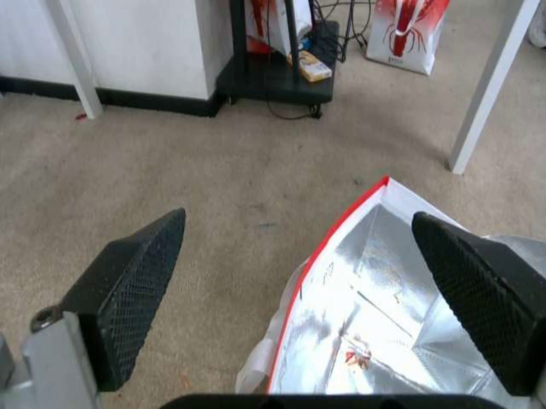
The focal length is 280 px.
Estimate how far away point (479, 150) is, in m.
0.831
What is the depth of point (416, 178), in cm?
75.4
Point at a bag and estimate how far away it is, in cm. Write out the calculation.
Position in the image: (406, 26)
Edges: (372, 21), (439, 37)
Size in the image = √((439 − 372)² + (37 − 21)²) = 69 px
True size ≈ 26.8 cm
Depth = focal length × true size / size in the image = 280 × 26.8 / 69 = 108.8 cm
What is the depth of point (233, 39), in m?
0.917
